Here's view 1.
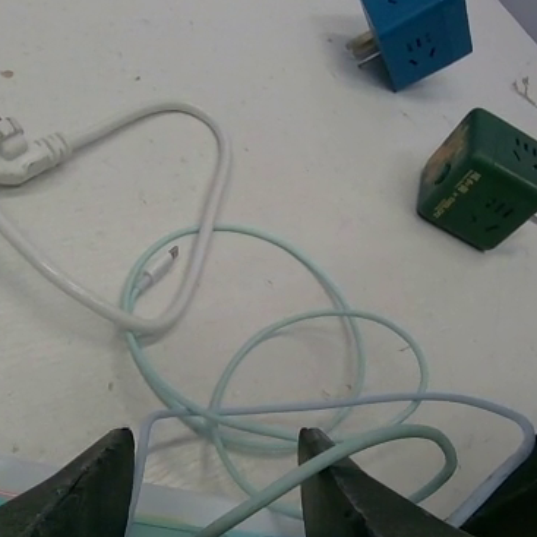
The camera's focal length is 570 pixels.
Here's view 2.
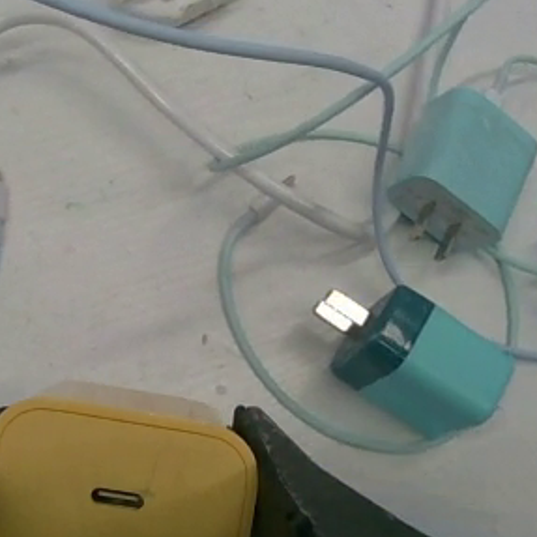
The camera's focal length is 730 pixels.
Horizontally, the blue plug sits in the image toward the right.
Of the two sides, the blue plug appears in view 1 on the right.
